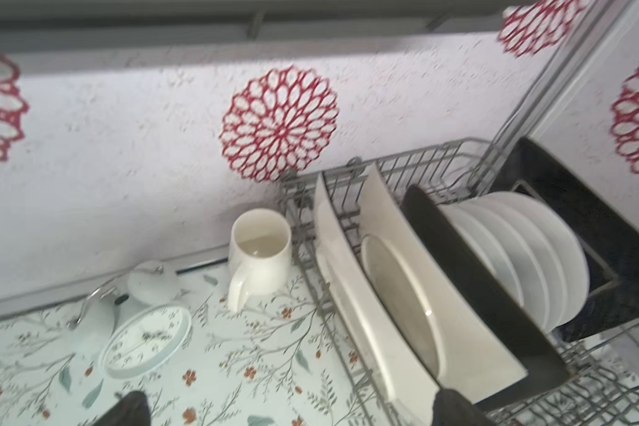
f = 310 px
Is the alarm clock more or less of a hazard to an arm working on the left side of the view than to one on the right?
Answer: More.
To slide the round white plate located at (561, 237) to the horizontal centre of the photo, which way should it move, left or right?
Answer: Left.
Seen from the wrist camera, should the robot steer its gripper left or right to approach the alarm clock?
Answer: Left.
